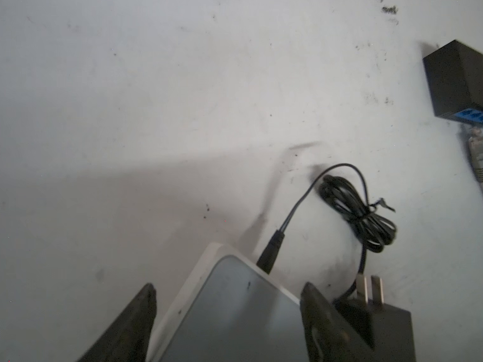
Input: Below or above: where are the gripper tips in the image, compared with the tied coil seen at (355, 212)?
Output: Below.
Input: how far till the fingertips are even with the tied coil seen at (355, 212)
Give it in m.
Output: 0.058 m.
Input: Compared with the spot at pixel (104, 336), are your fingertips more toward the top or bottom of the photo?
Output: Top.
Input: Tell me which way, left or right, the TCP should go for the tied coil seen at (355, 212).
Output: Right.
